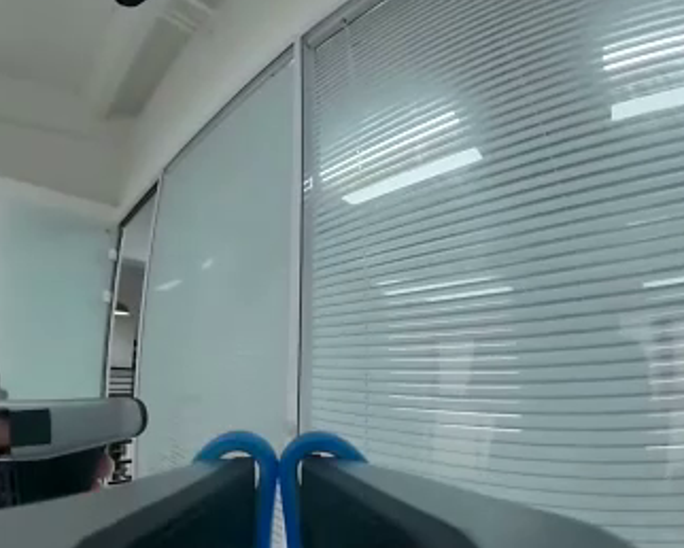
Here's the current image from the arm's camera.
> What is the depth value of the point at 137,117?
~232.4 cm.
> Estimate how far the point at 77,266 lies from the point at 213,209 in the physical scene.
~150.1 cm.
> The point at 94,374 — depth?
~170.1 cm.
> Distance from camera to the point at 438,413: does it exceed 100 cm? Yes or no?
No.
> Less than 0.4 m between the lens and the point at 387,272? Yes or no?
No.
